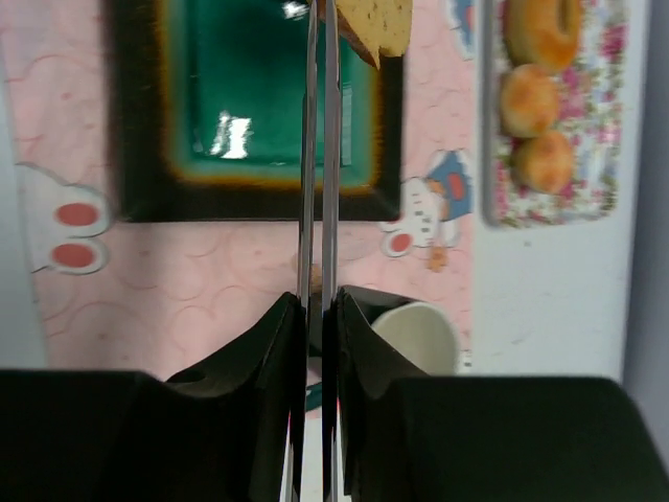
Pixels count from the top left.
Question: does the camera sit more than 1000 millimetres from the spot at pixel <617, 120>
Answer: Nope

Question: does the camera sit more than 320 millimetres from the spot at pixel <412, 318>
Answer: Nope

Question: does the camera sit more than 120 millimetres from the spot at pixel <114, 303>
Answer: Yep

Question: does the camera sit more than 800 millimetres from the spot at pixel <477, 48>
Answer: Nope

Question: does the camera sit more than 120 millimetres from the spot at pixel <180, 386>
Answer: Nope

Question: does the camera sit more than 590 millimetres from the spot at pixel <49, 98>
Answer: Nope

